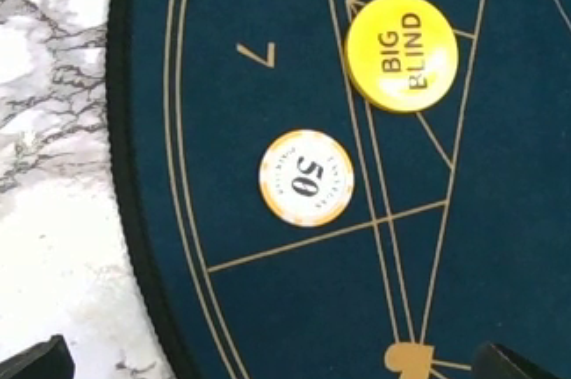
(1) Check whether the yellow disc near (401, 51) sits less than 30 cm away from the jaw tips. Answer yes or no.
Solution: Yes
